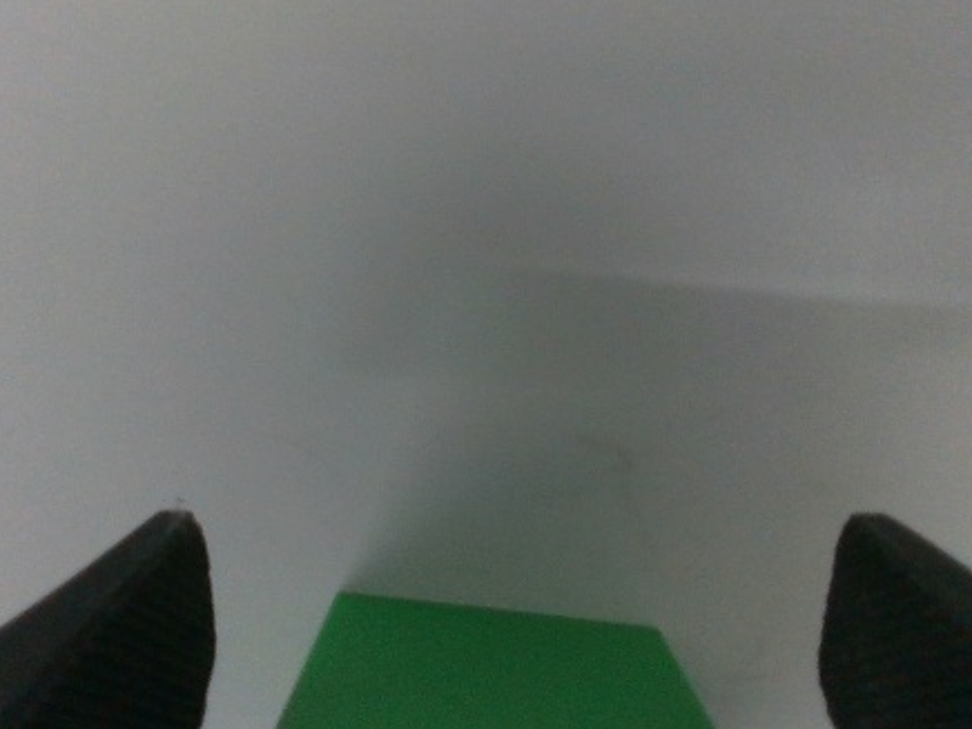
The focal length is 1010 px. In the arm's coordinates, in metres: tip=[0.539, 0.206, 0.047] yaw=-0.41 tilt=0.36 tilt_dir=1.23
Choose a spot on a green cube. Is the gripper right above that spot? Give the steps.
Green cube: at (504, 676)
Spot straight below the gripper: (512, 540)
Error right in the picture ≈ -0.002 m
Error up in the picture ≈ -0.018 m
Picture right, in the arm's axes = (cos(yaw), sin(yaw)) = (cos(-0.41), sin(-0.41)) = (0.917, -0.399)
Picture up, in the arm's axes = (-sin(yaw), cos(yaw)) = (0.399, 0.917)
Move = error right × picture right + error up × picture up = -0.002 × (0.917, -0.399) + (-0.018) × (0.399, 0.917) = (-0.009, -0.016) m
New position = tip + move = (0.539, 0.206) + (-0.009, -0.016) = (0.530, 0.190) m
Length of the move = √((-0.009)² + (-0.016)²) = 0.018 m
Lined up (within 0.02 m)? 0.018 < 0.02, so yes
